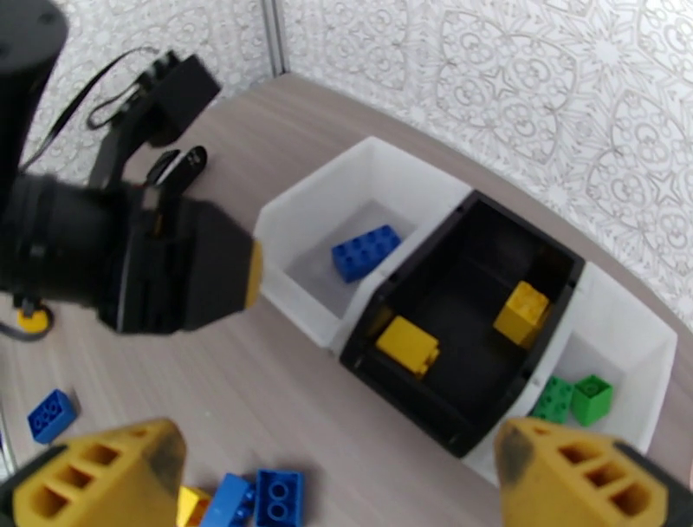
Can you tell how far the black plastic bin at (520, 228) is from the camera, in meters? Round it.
Maybe 0.28 m.
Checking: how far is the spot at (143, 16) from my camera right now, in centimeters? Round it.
Roughly 43 cm.
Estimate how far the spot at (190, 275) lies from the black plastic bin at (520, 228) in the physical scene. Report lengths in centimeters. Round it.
roughly 25 cm
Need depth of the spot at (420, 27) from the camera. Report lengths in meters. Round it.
Somewhere near 0.40 m.
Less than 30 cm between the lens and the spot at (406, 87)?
Nope.
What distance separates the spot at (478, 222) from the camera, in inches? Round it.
The spot at (478, 222) sits about 12 in away.
